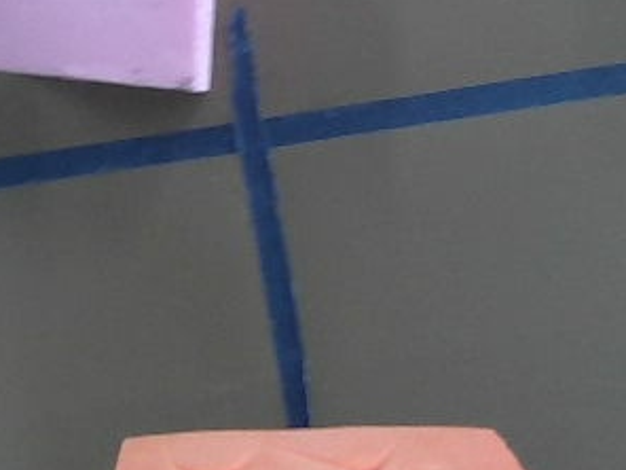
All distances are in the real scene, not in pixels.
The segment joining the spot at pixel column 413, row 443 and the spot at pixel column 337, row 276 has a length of 15.7 cm.
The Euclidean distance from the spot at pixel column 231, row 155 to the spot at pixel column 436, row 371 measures 9.7 cm.
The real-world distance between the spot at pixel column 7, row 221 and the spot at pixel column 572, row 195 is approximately 18.2 cm.
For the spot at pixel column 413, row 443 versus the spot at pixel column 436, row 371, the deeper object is the spot at pixel column 436, row 371.
